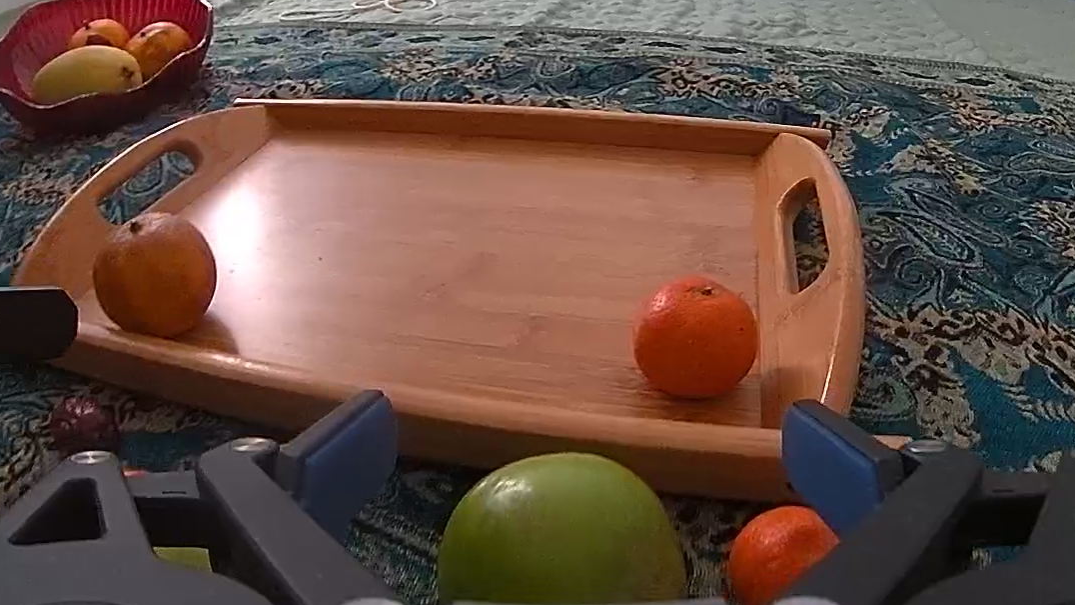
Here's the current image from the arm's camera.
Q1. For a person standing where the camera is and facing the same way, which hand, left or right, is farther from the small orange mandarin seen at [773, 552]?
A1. left

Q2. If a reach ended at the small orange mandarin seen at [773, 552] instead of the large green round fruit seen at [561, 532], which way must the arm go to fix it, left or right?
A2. left

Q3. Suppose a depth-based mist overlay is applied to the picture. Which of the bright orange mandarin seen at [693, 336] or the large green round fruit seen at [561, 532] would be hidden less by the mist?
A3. the large green round fruit

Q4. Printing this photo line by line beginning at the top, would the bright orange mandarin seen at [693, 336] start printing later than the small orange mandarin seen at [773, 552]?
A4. no

